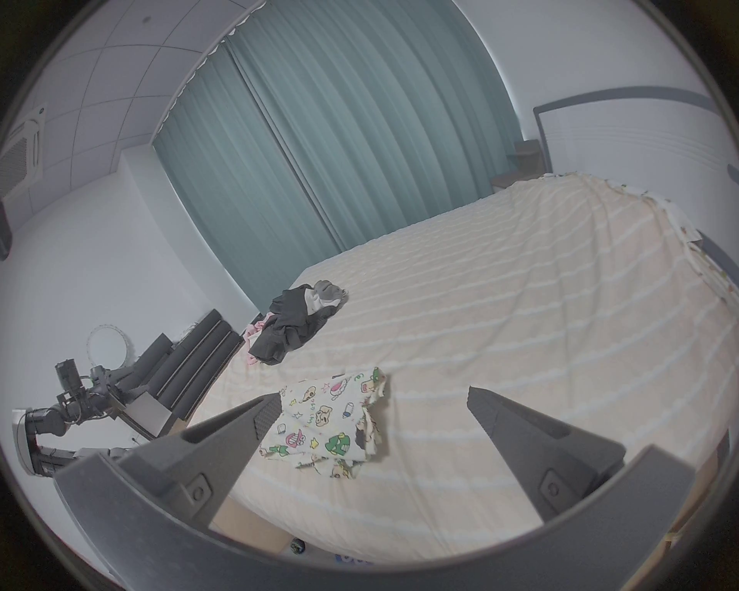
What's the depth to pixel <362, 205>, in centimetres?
157.9 centimetres

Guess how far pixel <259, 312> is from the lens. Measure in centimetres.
257.9 centimetres

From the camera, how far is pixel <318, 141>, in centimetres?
130.5 centimetres

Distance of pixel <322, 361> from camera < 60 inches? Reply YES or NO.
YES

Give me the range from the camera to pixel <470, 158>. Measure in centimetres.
123.4 centimetres

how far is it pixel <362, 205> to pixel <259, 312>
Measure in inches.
80.2 inches

